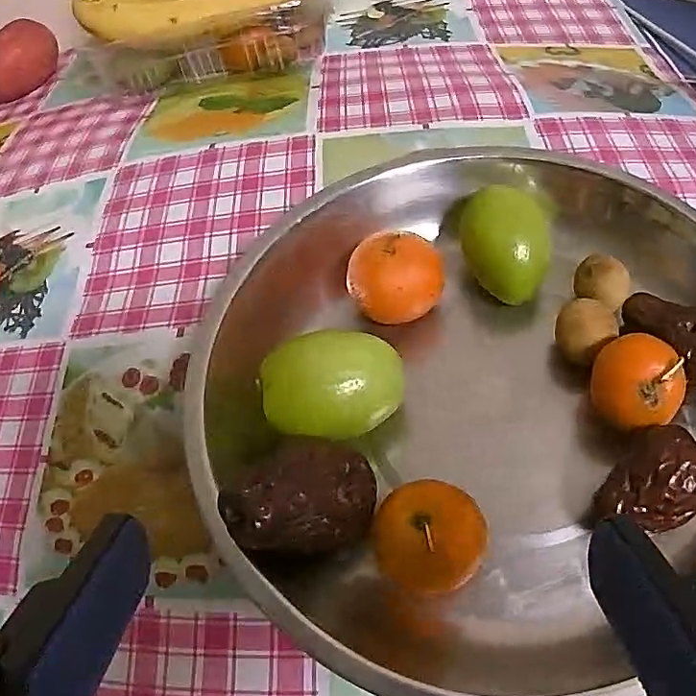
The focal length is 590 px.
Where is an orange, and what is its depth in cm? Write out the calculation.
Location: (396, 268)
Endpoints: (347, 277), (444, 277)
Size in pixels = 444 − 347 = 97 px
Physical size ≈ 3.8 cm
Depth = focal length × physical size / size in pixels = 590 × 3.8 / 97 = 23.1 cm
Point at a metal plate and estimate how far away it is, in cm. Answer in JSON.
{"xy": [498, 420], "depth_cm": 21.8}
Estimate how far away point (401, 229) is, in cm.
26.2
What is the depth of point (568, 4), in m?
0.408
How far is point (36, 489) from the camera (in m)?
0.216
